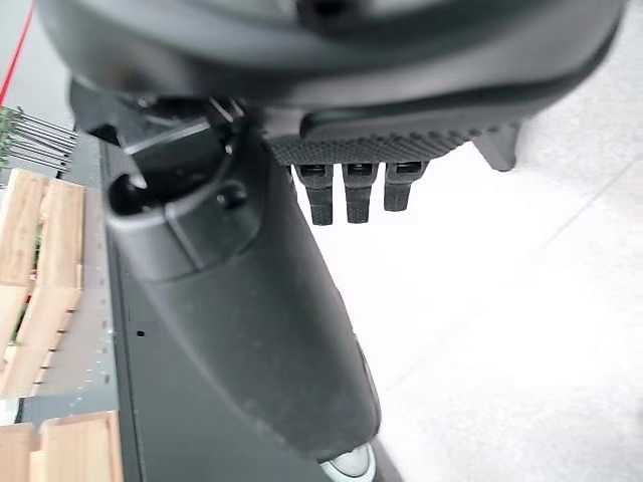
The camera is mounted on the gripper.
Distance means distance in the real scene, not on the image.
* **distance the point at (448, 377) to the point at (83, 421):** 49.2 cm
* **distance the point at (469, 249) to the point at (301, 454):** 47.8 cm
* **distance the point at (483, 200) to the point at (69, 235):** 84.0 cm
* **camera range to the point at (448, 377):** 46.7 cm
